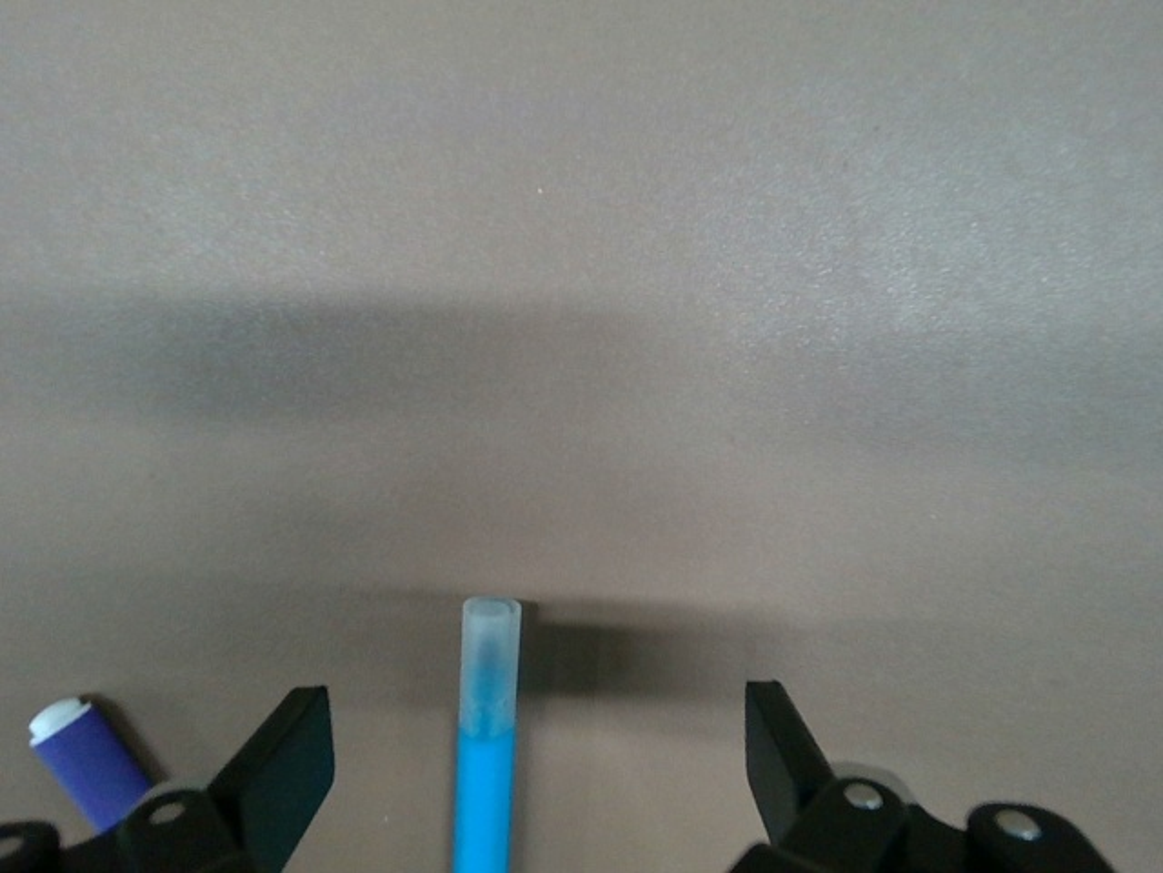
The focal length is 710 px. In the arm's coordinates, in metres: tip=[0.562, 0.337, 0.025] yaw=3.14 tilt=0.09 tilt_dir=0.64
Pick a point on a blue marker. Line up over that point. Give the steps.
Blue marker: at (491, 632)
Going straight down, the gripper lands at: (553, 638)
Gap right in the image ≈ -0.016 m
Gap up in the image ≈ 0.006 m
Image right, in the arm's axes = (cos(yaw), sin(yaw)) = (cos(3.14), sin(3.14)) = (-1.000, 0.002)
Image up, in the arm's axes = (-sin(yaw), cos(yaw)) = (-0.002, -1.000)
Move = gap right · image right + gap up · image up = -0.016 · (-1.000, 0.002) + 0.006 · (-0.002, -1.000) = (0.016, -0.006) m
New position = tip + move = (0.562, 0.337) + (0.016, -0.006) = (0.578, 0.331) m
Distance to move = √(0.016² + (-0.006)²) = 0.017 m
Lined up already (within 0.02 m)? 0.017 < 0.02, so yes
